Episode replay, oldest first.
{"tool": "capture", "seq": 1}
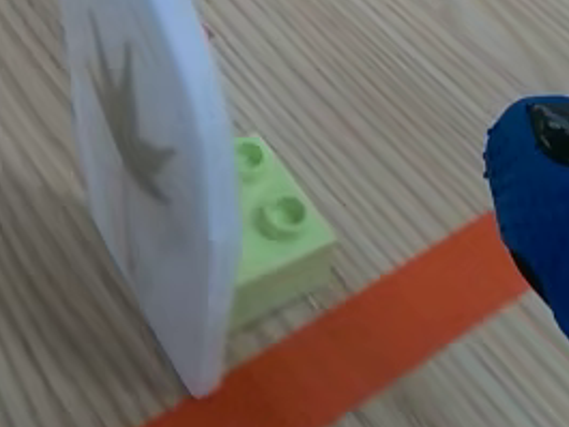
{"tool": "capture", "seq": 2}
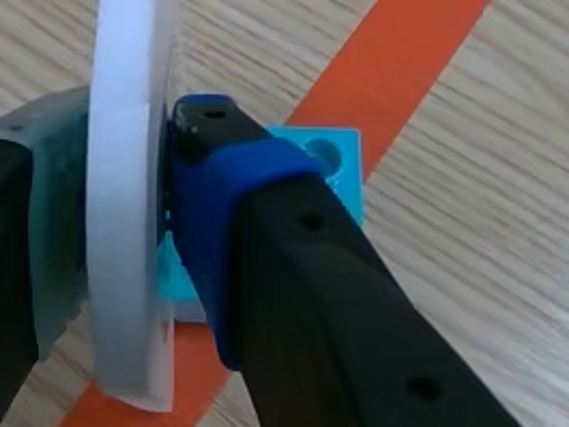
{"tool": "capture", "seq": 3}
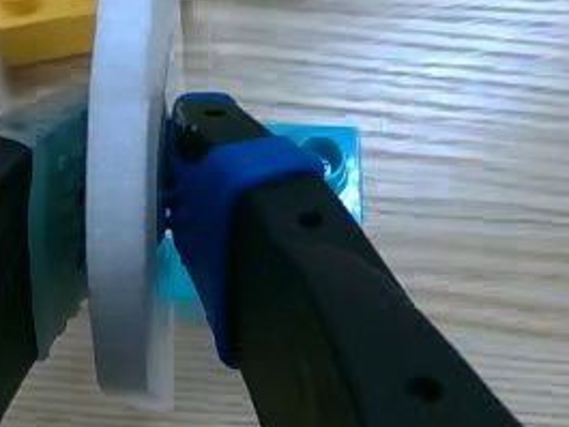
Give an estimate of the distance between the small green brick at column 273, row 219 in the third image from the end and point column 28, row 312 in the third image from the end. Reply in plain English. Just about 56 mm.
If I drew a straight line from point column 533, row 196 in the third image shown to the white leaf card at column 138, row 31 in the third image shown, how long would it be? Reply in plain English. Straight line: 118 mm.
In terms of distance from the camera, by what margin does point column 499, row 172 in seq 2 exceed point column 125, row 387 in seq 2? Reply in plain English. 61 mm farther.
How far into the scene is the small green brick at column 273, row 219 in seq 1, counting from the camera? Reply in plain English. Somewhere near 173 mm.
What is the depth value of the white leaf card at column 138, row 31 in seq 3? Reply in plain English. Depth: 92 mm.
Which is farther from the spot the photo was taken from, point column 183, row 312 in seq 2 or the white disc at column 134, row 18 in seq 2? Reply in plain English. Point column 183, row 312 in seq 2 lies farther out.
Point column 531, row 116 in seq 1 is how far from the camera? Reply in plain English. I'd say 102 mm.
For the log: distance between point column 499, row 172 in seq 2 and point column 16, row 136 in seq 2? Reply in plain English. Estimated: 101 mm.
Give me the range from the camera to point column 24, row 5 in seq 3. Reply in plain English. It's roughly 164 mm from the lens.
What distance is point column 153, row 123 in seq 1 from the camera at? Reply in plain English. Close to 125 mm.
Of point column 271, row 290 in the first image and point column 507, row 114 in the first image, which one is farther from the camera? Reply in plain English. Point column 271, row 290 in the first image is farther.
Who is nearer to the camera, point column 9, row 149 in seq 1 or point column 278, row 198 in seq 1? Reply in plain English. Point column 278, row 198 in seq 1 is in front.
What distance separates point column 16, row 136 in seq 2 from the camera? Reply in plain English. Approximately 98 mm.
